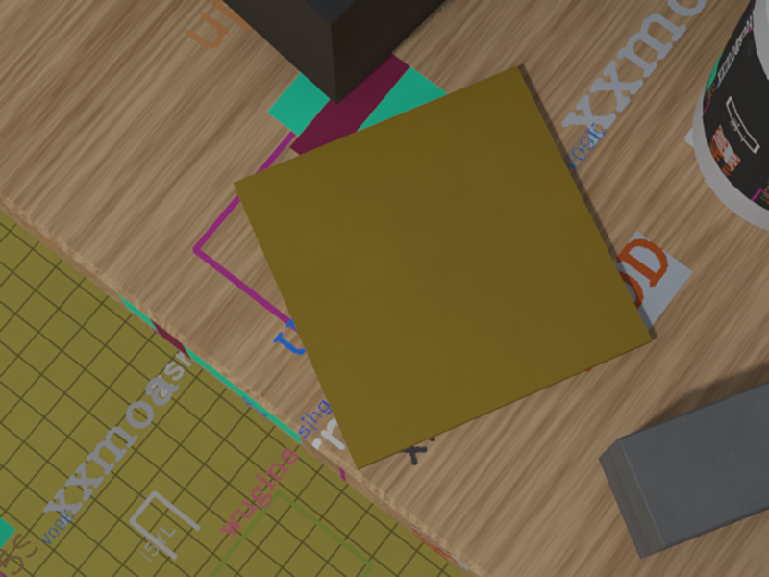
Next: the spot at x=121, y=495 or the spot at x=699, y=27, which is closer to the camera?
the spot at x=699, y=27
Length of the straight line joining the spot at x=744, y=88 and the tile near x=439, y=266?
9.9 centimetres
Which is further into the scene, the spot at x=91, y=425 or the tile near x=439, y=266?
the spot at x=91, y=425
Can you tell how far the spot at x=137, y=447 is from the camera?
103.8 centimetres
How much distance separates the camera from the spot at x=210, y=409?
104.5 centimetres
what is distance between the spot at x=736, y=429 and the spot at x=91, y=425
71.7 centimetres
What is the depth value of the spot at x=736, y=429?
38.9 centimetres
